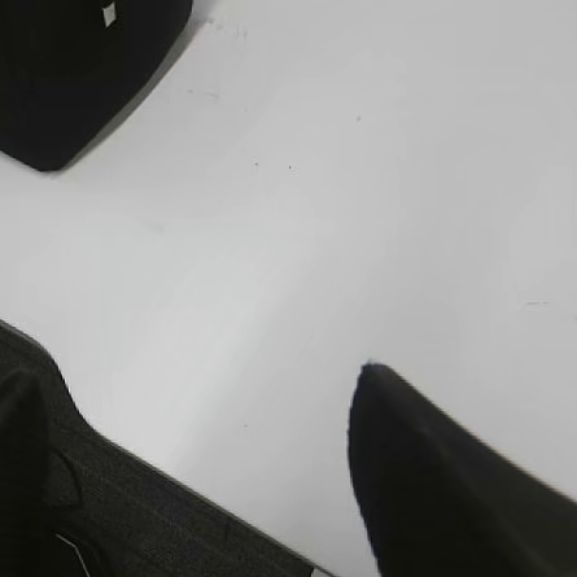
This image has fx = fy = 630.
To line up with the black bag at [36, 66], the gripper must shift left.
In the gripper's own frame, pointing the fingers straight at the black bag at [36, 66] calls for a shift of 80 millimeters to the left and 41 millimeters up.
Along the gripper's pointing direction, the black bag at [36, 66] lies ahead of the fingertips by 246 millimeters.
